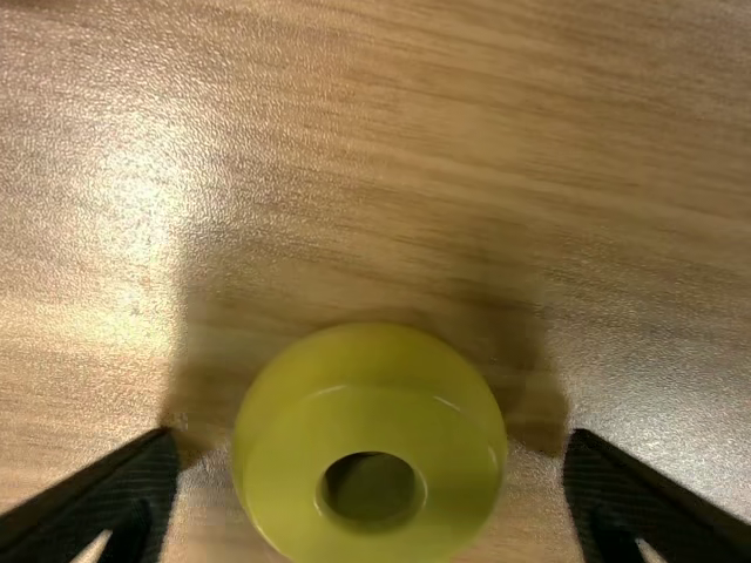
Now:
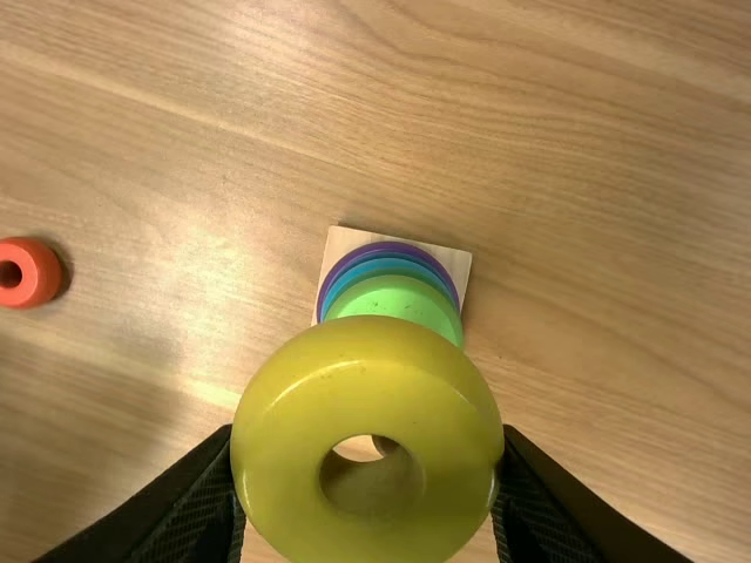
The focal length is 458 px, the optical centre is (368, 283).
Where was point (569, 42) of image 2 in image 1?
out of view
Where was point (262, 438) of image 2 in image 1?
moved
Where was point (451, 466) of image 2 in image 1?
moved
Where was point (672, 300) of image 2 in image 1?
out of view
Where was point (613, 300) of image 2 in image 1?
out of view
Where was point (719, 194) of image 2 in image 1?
out of view
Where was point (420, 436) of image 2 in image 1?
moved
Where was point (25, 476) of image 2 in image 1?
out of view
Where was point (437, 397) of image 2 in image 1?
moved
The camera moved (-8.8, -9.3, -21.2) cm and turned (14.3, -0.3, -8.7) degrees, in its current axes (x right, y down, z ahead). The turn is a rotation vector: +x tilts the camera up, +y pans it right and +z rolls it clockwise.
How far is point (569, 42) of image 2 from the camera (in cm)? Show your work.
Match in image 1: out of view, so can't triangulate
Depth by eye ≈ 26.0 cm
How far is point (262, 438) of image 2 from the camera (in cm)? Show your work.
Match in image 1: it moved, so can't triangulate
Depth by eye ≈ 7.4 cm
